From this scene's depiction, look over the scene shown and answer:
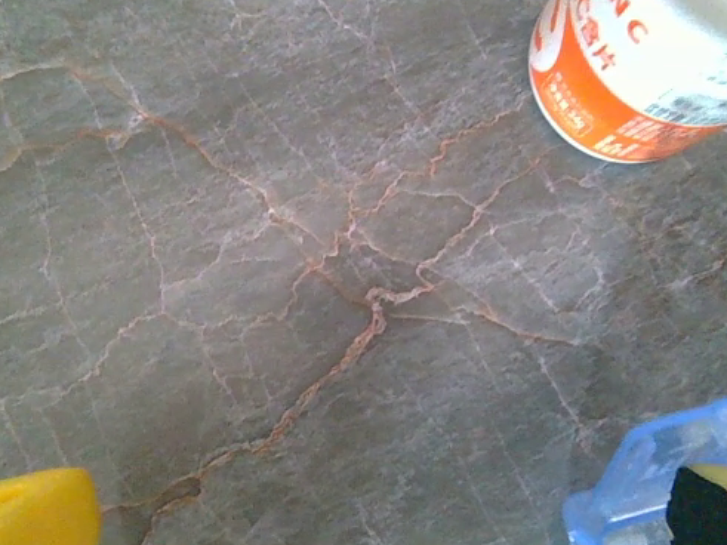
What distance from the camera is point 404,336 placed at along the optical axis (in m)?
0.126

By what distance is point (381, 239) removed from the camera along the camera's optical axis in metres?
0.128

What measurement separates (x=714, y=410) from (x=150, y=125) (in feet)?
0.457

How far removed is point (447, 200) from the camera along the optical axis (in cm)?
12.8

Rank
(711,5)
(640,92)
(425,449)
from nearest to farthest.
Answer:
(711,5) → (640,92) → (425,449)

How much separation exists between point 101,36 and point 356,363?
0.092 metres

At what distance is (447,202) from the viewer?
128 millimetres

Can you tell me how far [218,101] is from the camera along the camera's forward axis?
0.129 metres

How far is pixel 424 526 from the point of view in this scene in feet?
0.407

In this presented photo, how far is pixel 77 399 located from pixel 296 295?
0.171 feet

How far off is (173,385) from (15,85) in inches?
2.95

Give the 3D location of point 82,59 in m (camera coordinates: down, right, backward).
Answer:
(-0.047, -0.062, -0.129)

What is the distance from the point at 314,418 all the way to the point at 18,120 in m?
0.092

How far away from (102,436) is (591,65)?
0.121m

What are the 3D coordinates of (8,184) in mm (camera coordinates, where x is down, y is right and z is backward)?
(-19, -78, -128)

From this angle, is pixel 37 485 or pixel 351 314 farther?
pixel 351 314

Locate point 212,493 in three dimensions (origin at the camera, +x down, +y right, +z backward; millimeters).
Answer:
(47, -32, -124)

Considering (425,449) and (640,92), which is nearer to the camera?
(640,92)

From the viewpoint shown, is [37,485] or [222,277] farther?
[222,277]

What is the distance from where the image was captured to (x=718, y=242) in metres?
0.128

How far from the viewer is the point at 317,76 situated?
13.0cm

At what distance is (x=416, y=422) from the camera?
4.93 inches

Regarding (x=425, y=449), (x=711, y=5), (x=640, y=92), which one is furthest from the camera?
(x=425, y=449)
